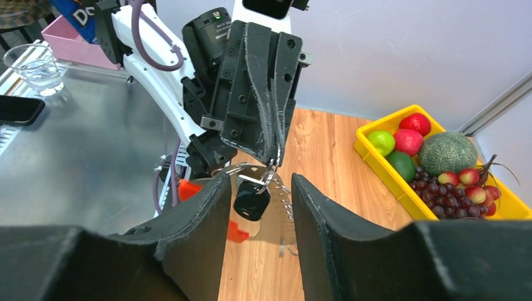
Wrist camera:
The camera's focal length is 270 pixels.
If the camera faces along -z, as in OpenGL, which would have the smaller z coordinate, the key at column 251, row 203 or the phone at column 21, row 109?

The phone.

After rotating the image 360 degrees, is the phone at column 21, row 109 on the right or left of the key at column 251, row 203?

Left.

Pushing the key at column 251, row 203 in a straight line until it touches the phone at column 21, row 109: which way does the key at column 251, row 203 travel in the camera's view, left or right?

Left.

